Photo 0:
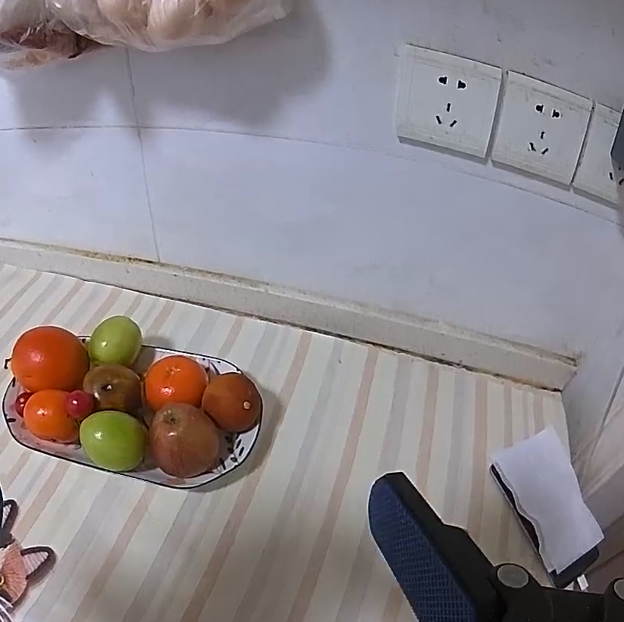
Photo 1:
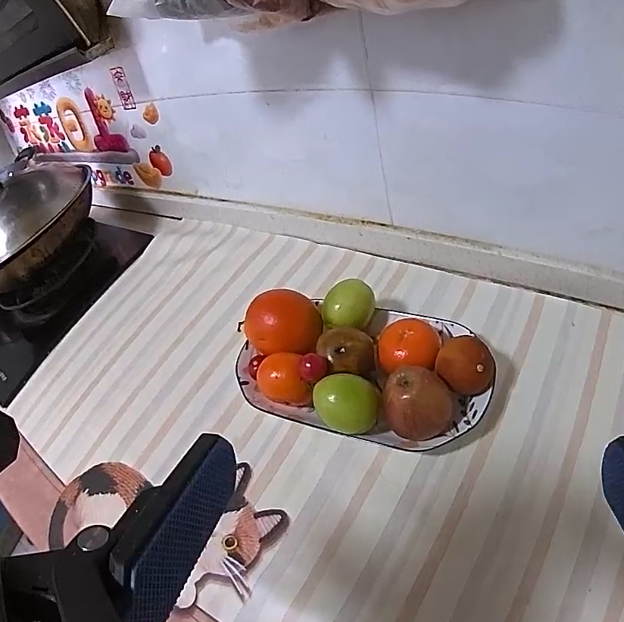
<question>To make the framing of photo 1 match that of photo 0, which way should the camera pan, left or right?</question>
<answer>Right</answer>
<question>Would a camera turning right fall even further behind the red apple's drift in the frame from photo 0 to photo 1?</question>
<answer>No</answer>
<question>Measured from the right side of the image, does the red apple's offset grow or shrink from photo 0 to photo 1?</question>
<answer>Shrink</answer>
